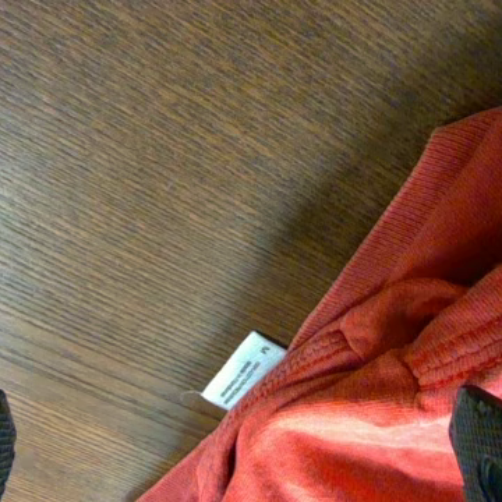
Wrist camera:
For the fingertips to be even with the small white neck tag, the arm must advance 5.1 cm.
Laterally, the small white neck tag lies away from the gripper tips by 0.8 cm to the right.
